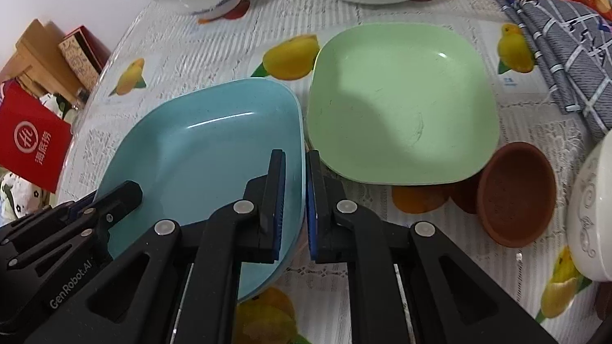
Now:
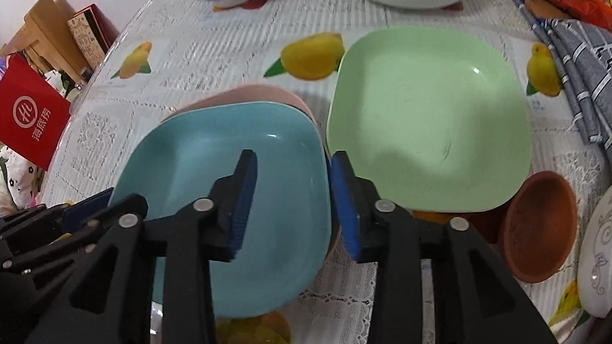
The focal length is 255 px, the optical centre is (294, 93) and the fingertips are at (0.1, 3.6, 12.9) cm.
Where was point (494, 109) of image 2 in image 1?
[462, 91]
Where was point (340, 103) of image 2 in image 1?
[317, 100]
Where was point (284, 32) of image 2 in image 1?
[265, 38]
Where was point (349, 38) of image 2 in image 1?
[323, 38]
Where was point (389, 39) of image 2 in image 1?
[360, 36]
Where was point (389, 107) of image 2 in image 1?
[363, 98]
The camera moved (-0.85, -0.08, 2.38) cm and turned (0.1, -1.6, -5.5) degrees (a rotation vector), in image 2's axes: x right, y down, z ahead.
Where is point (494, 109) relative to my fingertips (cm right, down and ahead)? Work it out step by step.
Match in image 1: (462, 91)
Lens distortion: too large to triangulate
Depth by eye: about 16.0 cm
Right of the camera: about 16.3 cm
Down from the camera: about 1.3 cm
From the fingertips = (right, down, depth) - fingertips = (16.3, 1.3, 16.0) - (0.1, 3.6, 12.9) = (16.2, -2.3, 3.1) cm
Between the fingers? no
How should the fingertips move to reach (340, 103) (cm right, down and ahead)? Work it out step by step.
Match in image 1: (317, 100)
Lens distortion: too large to triangulate
Depth by eye: about 17.8 cm
Right of the camera = (x - centre x) * depth / focal length = (340 - 294) * 17.8 / 255 = 3.2 cm
Down from the camera = (y - centre y) * depth / focal length = (103 - 93) * 17.8 / 255 = 0.7 cm
From the fingertips = (right, down, depth) - fingertips = (3.2, 0.7, 17.8) - (0.1, 3.6, 12.9) = (3.1, -2.9, 4.9) cm
Between the fingers? no
